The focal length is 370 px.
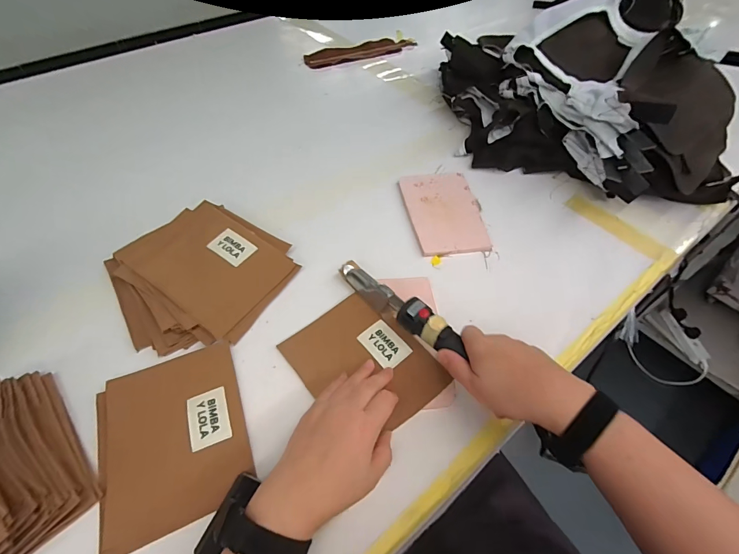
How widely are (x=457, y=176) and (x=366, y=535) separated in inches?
21.21

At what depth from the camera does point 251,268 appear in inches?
19.78

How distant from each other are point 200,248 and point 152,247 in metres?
0.075

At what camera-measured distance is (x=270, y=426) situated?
0.400m

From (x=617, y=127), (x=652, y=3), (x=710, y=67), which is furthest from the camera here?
(x=652, y=3)

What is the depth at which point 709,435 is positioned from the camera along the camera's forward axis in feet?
3.683

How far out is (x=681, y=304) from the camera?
123.2cm

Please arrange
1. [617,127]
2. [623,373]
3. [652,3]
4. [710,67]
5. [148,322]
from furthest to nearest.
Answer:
1. [623,373]
2. [652,3]
3. [710,67]
4. [617,127]
5. [148,322]

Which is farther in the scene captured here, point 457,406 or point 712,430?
point 712,430

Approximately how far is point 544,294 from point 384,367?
0.246 metres

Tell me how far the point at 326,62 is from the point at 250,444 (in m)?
0.929

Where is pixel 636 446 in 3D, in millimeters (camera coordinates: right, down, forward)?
(206, 130, 285)

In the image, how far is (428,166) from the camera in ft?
2.269

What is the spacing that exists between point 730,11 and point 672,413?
1424 millimetres

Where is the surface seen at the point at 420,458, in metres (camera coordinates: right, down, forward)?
(0.053, 0.189, 0.386)

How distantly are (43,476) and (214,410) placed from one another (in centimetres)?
15.3

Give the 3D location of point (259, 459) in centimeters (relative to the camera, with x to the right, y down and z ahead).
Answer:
(-11.4, 18.8, 38.3)

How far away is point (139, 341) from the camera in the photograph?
1.507 feet

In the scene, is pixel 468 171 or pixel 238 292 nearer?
pixel 238 292

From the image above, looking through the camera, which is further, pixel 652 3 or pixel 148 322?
pixel 652 3

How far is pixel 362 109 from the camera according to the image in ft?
2.938

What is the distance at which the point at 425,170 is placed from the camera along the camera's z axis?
68.1cm

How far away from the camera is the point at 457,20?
1067 mm
